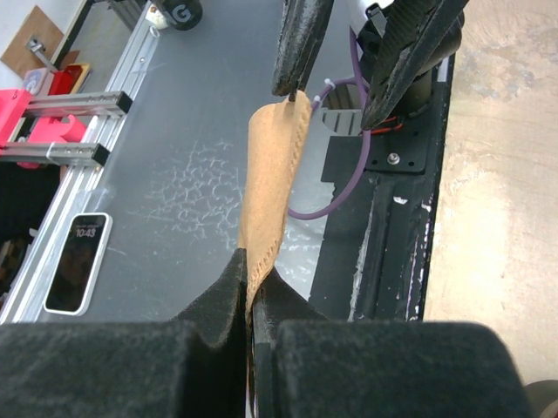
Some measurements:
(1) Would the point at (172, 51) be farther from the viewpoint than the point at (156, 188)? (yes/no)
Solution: yes
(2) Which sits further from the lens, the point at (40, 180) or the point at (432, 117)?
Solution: Seen from the camera, of the point at (432, 117) and the point at (40, 180) the further one is the point at (40, 180).
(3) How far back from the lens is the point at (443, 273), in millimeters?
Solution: The range from the camera to the point at (443, 273) is 386 mm.
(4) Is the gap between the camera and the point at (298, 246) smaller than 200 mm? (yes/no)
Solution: no
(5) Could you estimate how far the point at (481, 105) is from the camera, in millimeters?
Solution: The depth at the point at (481, 105) is 449 mm.
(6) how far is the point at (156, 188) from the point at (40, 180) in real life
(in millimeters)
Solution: The estimated distance from the point at (156, 188) to the point at (40, 180) is 448 mm.
